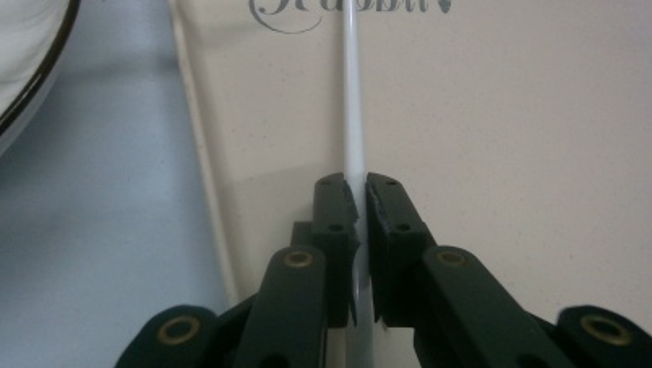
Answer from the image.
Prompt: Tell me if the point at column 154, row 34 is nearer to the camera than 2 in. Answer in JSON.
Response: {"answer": false}

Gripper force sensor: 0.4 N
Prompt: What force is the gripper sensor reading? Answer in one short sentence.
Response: The gripper force sensor reads 0.4 N.

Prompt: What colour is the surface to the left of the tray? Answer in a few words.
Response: Pale blue-grey

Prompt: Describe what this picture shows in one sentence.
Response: A black two-fingered gripper holds a thin white stick over a cream-coloured tray with dark decorative lettering, with part of a round white object with a dark rim at the upper left.

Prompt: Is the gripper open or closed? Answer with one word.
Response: Closed

